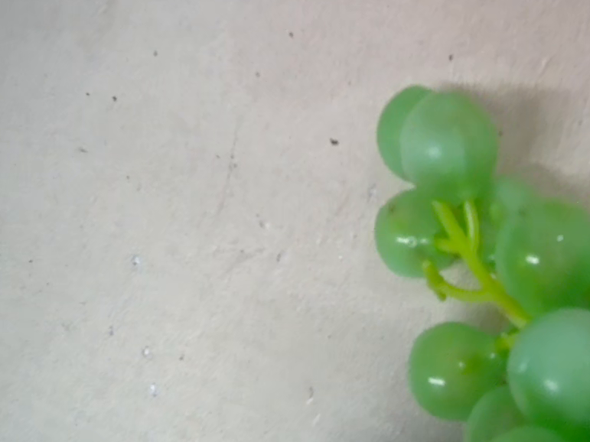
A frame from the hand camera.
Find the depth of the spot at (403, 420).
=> 116 millimeters, roughly.
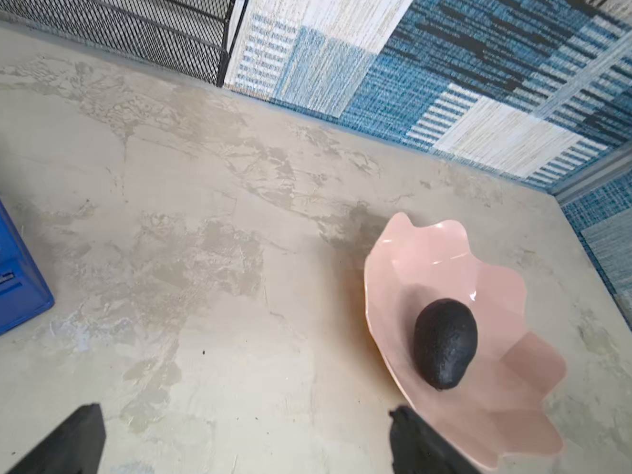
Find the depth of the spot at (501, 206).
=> 674 millimeters, roughly.
